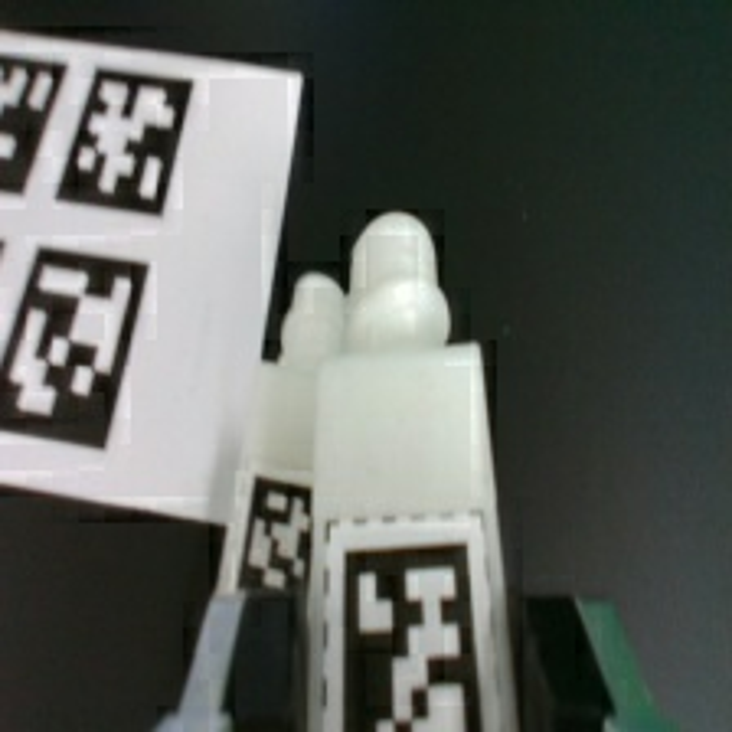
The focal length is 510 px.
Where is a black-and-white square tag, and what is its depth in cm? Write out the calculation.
Position in the image: (66, 348)
Opposite edges: (13, 333), (124, 359)
Span in the image = √((124 - 13)² + (359 - 333)²) = 114 px
True span ≈ 4.4 cm
Distance = focal length · true span / span in the image = 510 · 4.4 / 114 = 19.7 cm
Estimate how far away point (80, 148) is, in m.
0.225
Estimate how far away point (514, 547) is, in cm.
17.5
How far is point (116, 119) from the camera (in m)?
0.231
